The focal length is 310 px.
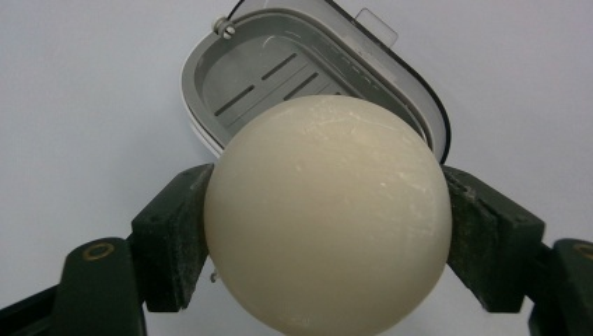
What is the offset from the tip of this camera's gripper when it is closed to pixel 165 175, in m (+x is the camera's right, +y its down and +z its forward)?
(-0.091, -0.001, 0.080)

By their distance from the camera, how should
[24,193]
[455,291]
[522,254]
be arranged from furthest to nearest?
[24,193]
[455,291]
[522,254]

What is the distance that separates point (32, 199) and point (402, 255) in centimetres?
23.3

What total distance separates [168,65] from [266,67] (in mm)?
82

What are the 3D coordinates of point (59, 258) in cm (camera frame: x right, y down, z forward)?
(-14.9, 5.7, 19.0)

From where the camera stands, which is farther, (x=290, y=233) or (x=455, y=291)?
(x=455, y=291)

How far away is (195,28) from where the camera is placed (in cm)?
20.9

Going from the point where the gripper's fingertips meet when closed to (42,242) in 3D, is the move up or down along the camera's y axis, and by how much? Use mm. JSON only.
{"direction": "down", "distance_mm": 41}

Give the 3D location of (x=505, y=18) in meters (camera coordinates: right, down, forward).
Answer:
(0.134, -0.095, 0.192)

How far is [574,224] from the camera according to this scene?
6.70 inches

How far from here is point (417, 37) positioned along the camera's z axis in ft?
0.639

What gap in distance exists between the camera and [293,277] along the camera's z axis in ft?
0.252

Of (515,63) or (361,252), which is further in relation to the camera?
(515,63)

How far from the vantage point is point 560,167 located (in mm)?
176

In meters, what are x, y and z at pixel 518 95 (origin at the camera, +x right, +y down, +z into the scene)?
(0.135, -0.044, 0.184)

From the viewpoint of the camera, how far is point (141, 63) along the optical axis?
0.681 feet

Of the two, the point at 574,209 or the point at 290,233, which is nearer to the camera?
the point at 290,233

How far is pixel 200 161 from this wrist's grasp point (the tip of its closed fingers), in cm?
10.6

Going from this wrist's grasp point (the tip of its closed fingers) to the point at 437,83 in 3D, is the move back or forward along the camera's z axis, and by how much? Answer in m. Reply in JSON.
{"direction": "forward", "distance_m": 0.077}

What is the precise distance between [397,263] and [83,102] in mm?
226

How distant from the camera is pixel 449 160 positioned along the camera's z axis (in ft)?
0.594

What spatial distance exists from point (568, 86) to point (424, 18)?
0.313ft

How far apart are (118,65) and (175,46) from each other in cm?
4.2

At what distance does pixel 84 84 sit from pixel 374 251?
226 millimetres

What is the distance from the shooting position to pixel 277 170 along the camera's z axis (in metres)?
0.078

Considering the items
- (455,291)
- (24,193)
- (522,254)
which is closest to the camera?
(522,254)

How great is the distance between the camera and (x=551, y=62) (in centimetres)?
18.6
